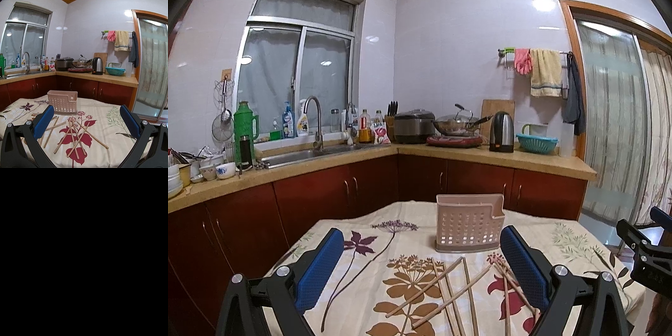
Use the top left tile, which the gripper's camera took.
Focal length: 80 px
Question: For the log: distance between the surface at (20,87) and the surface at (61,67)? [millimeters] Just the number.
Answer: 766

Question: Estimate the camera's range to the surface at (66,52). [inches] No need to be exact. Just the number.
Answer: 70

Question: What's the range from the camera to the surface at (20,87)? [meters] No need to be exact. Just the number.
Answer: 0.76

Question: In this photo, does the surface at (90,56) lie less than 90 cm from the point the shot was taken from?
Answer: nope

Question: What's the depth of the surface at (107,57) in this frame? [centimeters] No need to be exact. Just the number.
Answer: 130

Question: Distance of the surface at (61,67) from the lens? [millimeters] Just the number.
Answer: 1317

